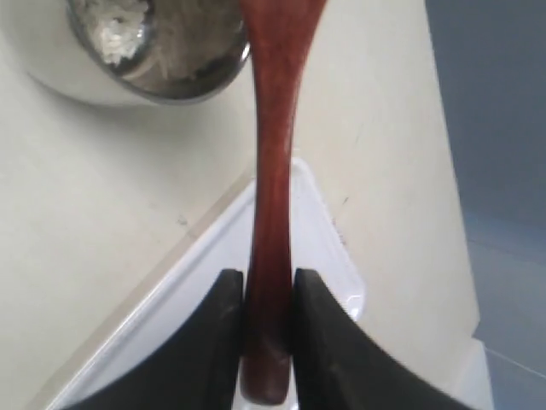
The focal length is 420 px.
- Tell me how far into the scene the surface at column 519, row 336 sits, measured from the camera. Measure in mm. Digits only.
= 950
- Any idea how far the surface at column 519, row 336 is from the surface at column 103, row 207, in mm? Digits only.
= 1032
- From the camera, how far is the surface at column 475, row 170, in mm? Digits only.
= 791
- Less than 400 millimeters between the lens and the surface at column 345, row 131? True or false?
= True
